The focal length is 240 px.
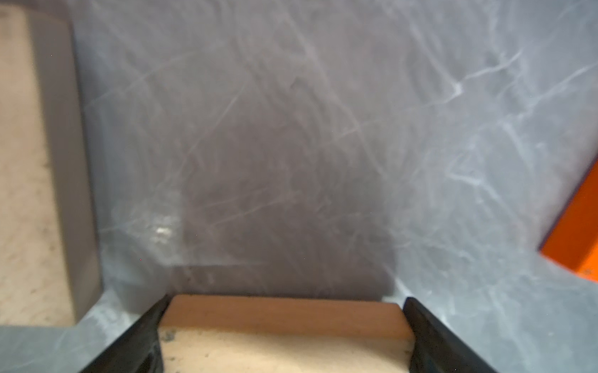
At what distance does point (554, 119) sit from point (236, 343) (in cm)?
13.5

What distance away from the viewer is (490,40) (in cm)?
8.0

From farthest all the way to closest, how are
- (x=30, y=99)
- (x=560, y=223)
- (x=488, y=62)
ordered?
(x=560, y=223) > (x=488, y=62) > (x=30, y=99)

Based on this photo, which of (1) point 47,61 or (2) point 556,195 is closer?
(1) point 47,61

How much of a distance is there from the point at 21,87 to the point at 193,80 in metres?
0.041

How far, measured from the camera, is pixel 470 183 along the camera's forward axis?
0.094 m

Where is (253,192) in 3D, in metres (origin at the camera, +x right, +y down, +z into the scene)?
(-0.017, 0.002, 0.086)

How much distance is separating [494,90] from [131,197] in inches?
5.17

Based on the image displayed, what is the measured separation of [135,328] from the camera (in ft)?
0.242

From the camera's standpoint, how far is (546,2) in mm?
78

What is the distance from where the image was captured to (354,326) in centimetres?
8.5

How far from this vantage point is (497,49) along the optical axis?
81 mm

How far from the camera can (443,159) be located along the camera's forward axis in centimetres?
9.0

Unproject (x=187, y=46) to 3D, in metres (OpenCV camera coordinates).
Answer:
(-0.034, -0.040, 0.070)

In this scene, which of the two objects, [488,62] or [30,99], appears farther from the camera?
[488,62]

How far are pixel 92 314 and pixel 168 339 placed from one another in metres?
0.040

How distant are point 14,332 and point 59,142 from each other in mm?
84

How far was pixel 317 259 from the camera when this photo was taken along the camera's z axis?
0.097m

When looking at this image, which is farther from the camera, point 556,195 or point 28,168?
point 556,195

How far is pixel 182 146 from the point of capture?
3.08 inches

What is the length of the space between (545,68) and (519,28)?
0.055 ft

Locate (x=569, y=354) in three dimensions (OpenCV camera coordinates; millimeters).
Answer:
(134, 78, 129)

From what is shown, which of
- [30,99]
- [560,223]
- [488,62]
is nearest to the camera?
[30,99]
